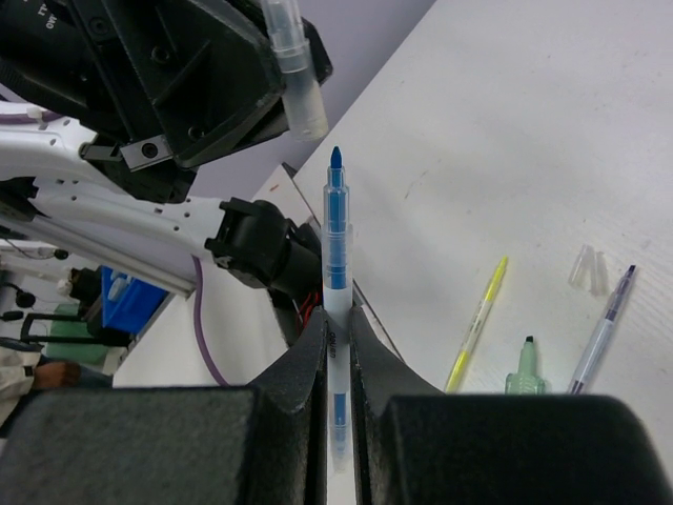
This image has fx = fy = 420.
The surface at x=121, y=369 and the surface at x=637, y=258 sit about 0.94m from each other.
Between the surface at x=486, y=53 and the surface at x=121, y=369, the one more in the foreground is the surface at x=486, y=53.
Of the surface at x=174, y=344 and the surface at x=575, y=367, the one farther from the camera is the surface at x=174, y=344.
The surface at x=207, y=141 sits 0.14m from the camera.
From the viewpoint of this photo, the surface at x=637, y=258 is 0.30m away.
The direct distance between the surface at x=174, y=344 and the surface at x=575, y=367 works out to 0.67m.
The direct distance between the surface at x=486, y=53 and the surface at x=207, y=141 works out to 0.47m.
